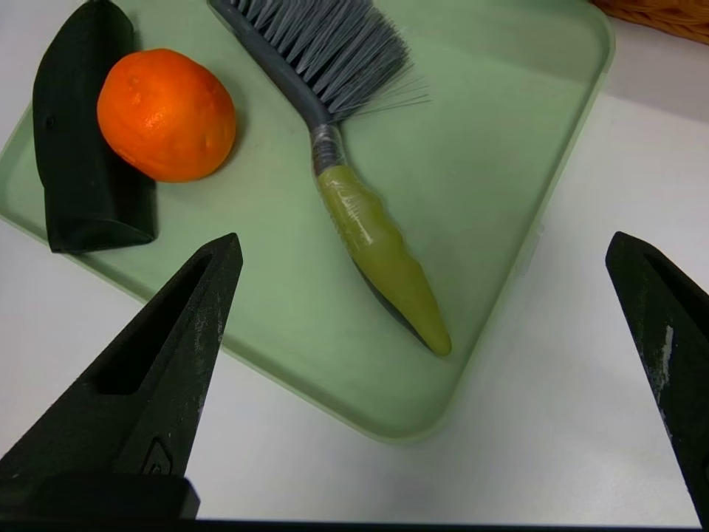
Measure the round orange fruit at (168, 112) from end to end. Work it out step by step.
Physical size ≈ 7.0 cm
Endpoints: (131, 165), (203, 66)
Apparent size = √((203 - 131)² + (165 - 66)²) = 122 px
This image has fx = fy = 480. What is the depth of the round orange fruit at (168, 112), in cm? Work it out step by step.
Distance = focal length · physical size / apparent size = 480 · 7.0 / 122 = 27.5 cm
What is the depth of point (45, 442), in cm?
6.3
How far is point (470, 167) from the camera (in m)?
0.28
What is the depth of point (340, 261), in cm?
28.3
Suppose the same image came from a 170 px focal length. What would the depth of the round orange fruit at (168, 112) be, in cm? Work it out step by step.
Distance = focal length · physical size / apparent size = 170 · 7.0 / 122 = 9.8 cm
